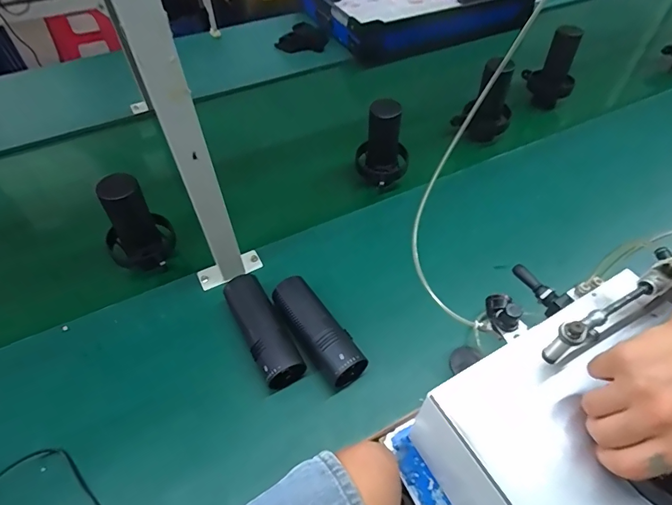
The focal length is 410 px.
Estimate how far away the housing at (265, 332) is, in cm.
57.2
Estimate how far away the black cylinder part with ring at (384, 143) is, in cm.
74.0
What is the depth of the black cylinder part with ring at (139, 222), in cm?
61.9
